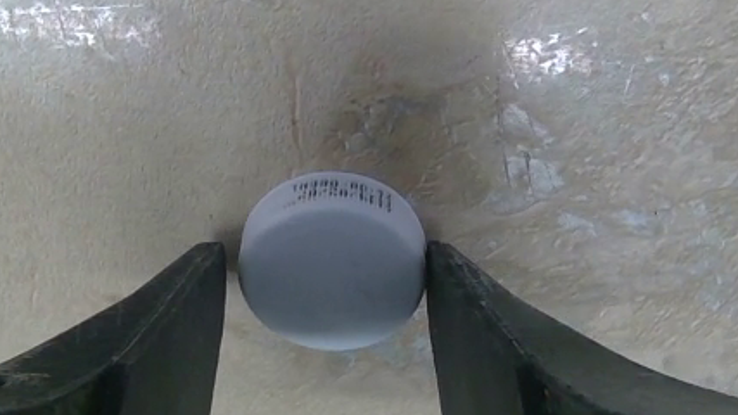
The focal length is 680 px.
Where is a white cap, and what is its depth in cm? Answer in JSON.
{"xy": [334, 244], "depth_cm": 13.6}
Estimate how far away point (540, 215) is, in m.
0.144
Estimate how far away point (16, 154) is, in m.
0.142
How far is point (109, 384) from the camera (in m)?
0.075
